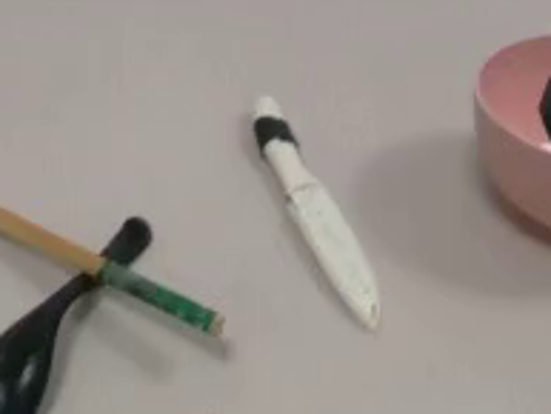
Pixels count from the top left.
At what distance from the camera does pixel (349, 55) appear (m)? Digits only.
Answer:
0.696
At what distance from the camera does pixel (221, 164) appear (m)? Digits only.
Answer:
0.571
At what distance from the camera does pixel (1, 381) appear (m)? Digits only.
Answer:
0.389
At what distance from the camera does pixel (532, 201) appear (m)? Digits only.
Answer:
0.502
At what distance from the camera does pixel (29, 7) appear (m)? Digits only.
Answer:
0.744
